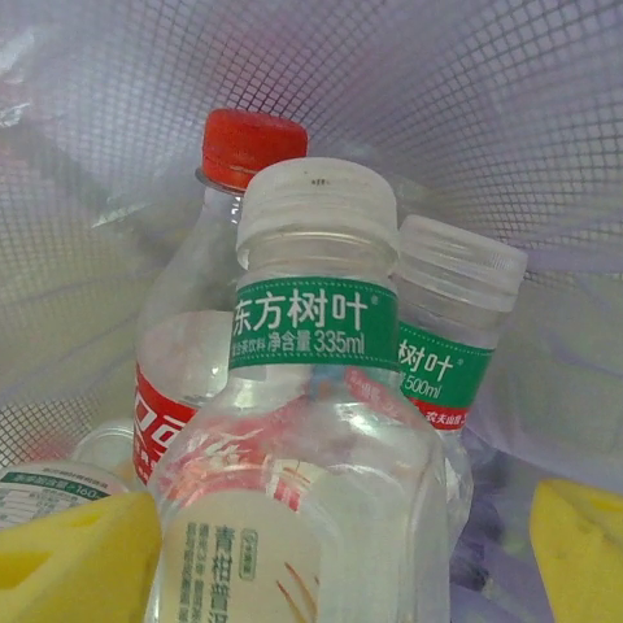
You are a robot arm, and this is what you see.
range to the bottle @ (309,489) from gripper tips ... 1.4 centimeters
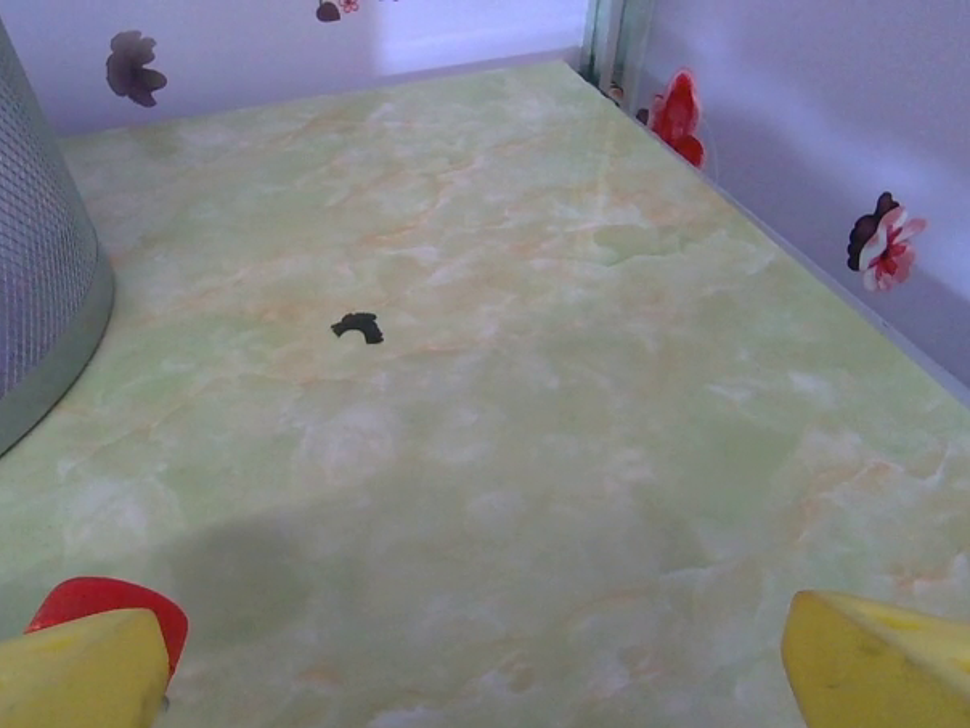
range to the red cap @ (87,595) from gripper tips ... 8.4 centimeters
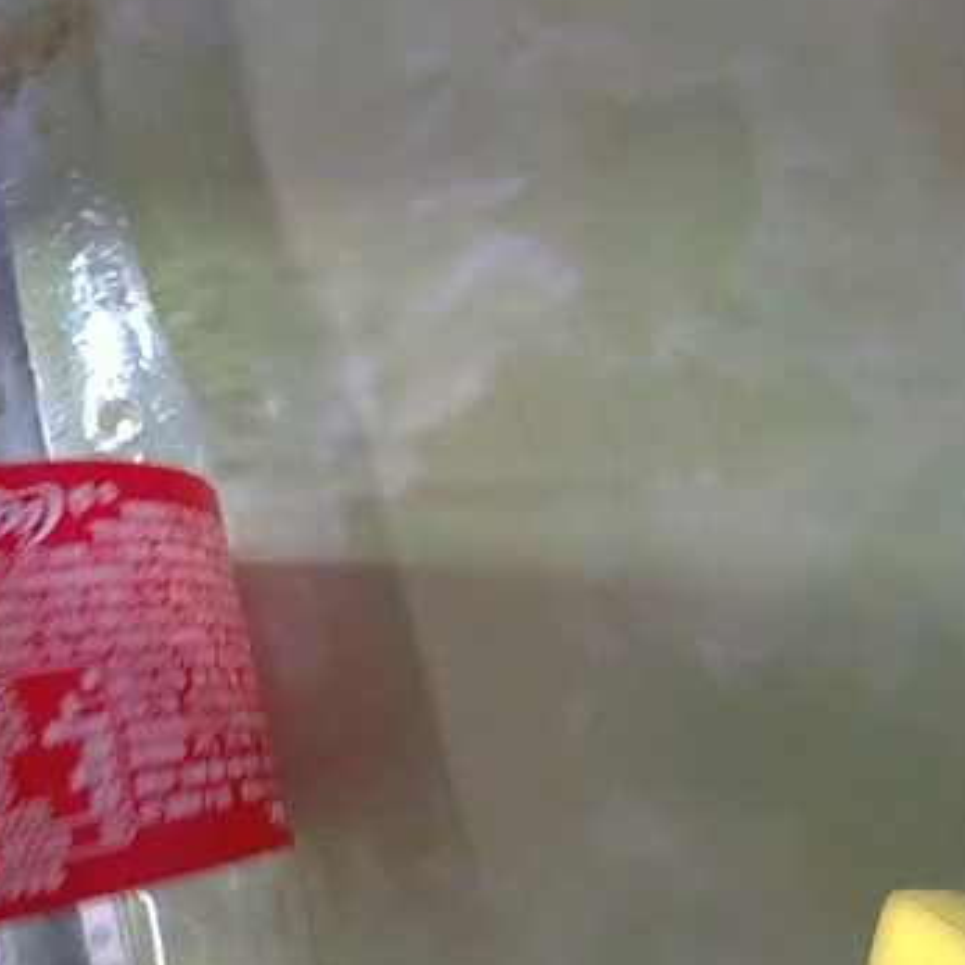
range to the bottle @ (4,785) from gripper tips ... 3.9 centimeters
